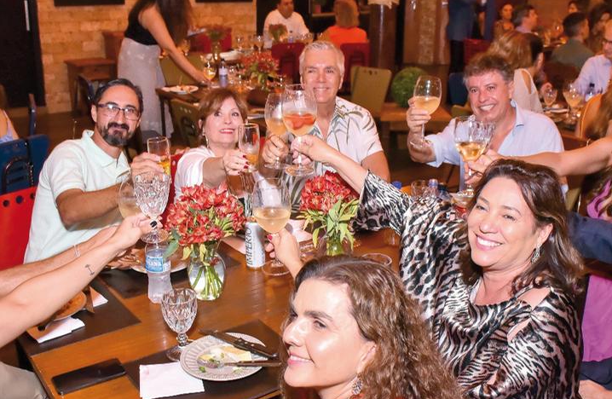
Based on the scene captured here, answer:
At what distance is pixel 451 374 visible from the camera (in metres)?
1.67

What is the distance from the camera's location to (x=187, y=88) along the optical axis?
7.11m

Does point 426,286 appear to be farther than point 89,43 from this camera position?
No

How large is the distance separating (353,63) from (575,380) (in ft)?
23.4

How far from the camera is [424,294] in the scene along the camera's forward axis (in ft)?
7.96

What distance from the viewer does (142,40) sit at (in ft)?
21.1

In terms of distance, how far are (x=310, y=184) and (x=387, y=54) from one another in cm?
462

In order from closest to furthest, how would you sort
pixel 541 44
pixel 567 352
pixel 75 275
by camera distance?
pixel 567 352, pixel 75 275, pixel 541 44

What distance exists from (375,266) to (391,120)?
5.18 m

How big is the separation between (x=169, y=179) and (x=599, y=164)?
7.43ft

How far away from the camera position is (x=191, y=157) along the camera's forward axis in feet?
11.4

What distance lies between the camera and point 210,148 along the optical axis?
11.7 ft

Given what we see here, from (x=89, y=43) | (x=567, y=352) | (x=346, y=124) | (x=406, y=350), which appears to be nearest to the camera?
(x=406, y=350)

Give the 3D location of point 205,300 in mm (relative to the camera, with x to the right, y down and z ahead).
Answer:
(-374, 378, 2564)

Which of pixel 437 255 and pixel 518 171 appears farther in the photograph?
pixel 437 255

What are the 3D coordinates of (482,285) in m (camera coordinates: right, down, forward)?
(0.58, 0.28, 2.21)

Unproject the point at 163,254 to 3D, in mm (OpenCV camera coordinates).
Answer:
(-523, 202, 2522)

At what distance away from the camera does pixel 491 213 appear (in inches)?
79.8

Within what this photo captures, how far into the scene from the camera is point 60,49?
9907 millimetres

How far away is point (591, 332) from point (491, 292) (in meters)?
1.34

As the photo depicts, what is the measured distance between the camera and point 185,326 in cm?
227

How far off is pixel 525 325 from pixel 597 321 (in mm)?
1522

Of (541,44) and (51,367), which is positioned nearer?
(51,367)
